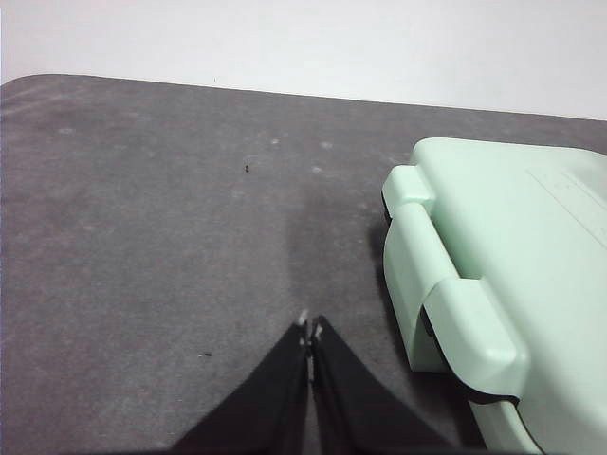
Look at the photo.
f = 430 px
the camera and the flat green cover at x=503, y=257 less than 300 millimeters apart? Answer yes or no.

yes

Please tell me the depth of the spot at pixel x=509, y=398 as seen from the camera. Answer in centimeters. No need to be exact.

18 centimeters

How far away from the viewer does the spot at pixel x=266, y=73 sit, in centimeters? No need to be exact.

66 centimeters

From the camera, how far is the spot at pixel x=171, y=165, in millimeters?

439 millimeters

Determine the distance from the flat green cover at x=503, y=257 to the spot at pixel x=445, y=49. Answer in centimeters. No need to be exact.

54 centimeters

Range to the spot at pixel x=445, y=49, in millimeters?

662 millimeters

